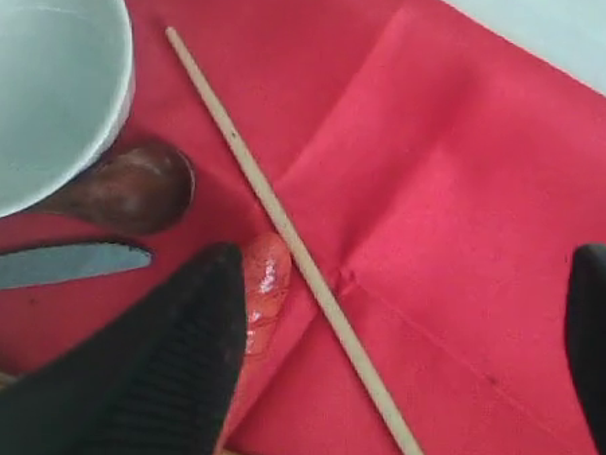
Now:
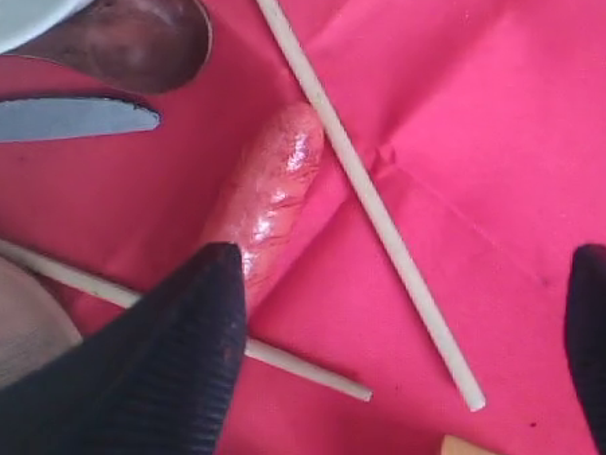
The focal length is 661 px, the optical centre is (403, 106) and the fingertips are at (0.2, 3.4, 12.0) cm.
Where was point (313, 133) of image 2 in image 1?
[281, 259]
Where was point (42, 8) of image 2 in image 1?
[53, 171]
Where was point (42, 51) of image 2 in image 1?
[53, 207]
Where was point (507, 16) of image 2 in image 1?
[438, 148]
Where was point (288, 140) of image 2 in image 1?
[259, 266]
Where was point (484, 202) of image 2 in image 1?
[433, 311]
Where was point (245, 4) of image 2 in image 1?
[222, 154]
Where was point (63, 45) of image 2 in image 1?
[71, 200]
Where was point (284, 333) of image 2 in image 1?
[261, 445]
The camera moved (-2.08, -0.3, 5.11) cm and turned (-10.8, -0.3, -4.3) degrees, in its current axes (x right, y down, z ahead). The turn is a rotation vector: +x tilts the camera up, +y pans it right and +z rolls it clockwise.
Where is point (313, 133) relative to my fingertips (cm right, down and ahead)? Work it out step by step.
Match in image 1: (281, 259)
Lens distortion: small
Corrected for the turn = (281, 259) rotated by (10.8, 0.3, 4.3) degrees = (281, 123)
Parallax in x = 281 − 313 = -32 px
Pixels from centre = 281 − 403 = -122 px
Depth = (focal length × move right − pixels from centre × move ahead) ÷ parallax = (661 × (-2.08) − (-122) × 5.11) ÷ (-32) = (-1374.88 − (-623.42)) ÷ (-32) = -751.46 ÷ (-32) = 23.5 cm
Right of the camera = (x − centre x) × depth ÷ focal length = (313 − 403) × 23.5 ÷ 661 = -3.2 cm
Down from the camera = (y − centre y) × depth ÷ focal length = (133 − 106) × 23.5 ÷ 661 = 1.0 cm
From the fingertips = (right, down, depth) − fingertips = (-3.2, 1.0, 23.5) − (0.2, 3.4, 12.0) = (-3.4, -2.4, 11.5) cm
Between the fingers? no
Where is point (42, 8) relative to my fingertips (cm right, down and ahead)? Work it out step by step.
Match in image 1: (53, 171)
Lens distortion: small, but there's too little parallax to triangulate reliably
Depth ≈ 21.2 cm
Right of the camera ≈ -11.4 cm
Down from the camera ≈ -3.1 cm
From the fingertips = (right, down, depth) − fingertips = (-11.4, -3.1, 21.2) − (0.2, 3.4, 12.0) = (-11.6, -6.5, 9.2) cm
Between the fingers? no
